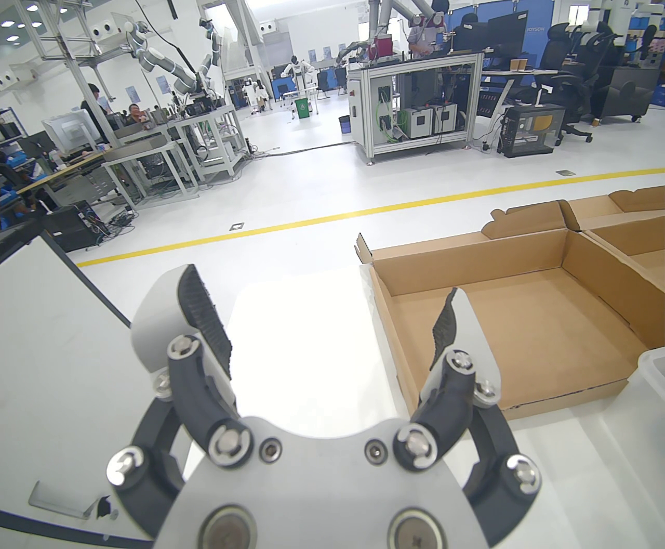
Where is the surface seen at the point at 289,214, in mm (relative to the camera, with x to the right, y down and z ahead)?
(-312, -573, 2259)

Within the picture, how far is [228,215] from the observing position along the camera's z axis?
2.496 m

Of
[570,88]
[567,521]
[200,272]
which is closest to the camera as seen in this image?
[567,521]

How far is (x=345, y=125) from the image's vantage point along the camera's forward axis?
398.2 cm

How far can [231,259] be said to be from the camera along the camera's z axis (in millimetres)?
1878

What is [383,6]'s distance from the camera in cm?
229.7

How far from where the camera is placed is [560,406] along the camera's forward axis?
0.230 m

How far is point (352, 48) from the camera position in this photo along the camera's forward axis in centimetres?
311.6

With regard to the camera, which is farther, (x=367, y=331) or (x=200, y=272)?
(x=200, y=272)

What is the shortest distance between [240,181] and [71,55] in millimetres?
2285

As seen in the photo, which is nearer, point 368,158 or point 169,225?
point 169,225

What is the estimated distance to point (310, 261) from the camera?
169.7 cm

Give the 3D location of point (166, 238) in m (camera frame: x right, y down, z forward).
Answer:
(-1.526, -0.380, 2.362)

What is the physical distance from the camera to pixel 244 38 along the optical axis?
14.689 feet

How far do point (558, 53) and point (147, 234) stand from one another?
5274 mm

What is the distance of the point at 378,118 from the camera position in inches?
105.44

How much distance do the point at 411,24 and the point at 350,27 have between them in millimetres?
2683

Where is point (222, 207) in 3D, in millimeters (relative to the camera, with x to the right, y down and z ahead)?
(-1114, -775, 2692)

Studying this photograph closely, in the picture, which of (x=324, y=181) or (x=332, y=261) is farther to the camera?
(x=324, y=181)

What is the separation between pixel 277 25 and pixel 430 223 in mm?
6058

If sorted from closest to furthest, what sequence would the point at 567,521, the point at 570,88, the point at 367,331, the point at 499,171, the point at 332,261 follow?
the point at 567,521 → the point at 367,331 → the point at 332,261 → the point at 499,171 → the point at 570,88

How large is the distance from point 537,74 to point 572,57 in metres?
1.377

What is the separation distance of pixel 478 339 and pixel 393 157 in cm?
320.8
